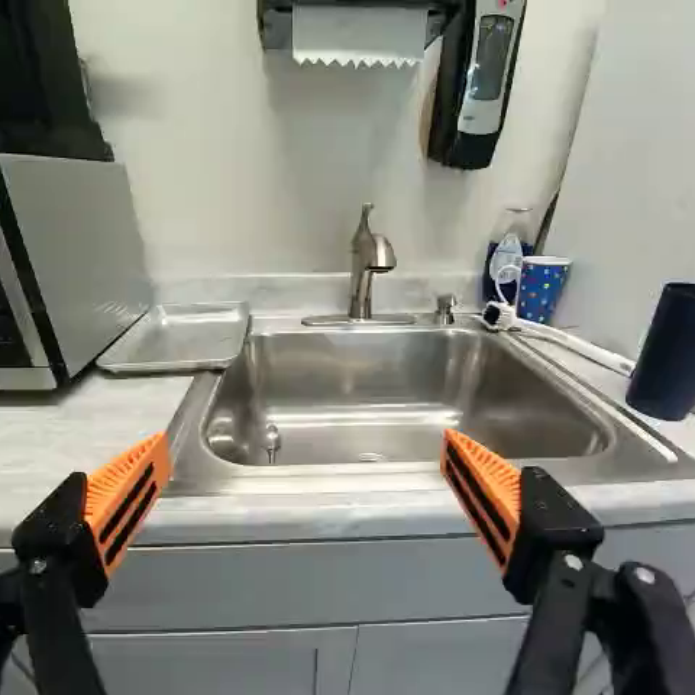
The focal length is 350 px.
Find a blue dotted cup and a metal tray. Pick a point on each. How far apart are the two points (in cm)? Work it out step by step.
Blue dotted cup: pixel (545, 274), depth ≈ 68.5 cm
Metal tray: pixel (178, 336), depth ≈ 71.9 cm
Difference in the image plane ≈ 75.1 cm
Depth difference = 71.9 − 68.5 = 3.4 cm
Distance = √(difference in the image plane² + depth difference²) = √(75.1² + 3.4²) = 75.2 cm
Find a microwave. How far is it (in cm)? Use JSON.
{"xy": [10, 254], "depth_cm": 39.8}
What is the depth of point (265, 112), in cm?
70.1
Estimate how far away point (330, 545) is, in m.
0.351
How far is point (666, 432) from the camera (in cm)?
43.4
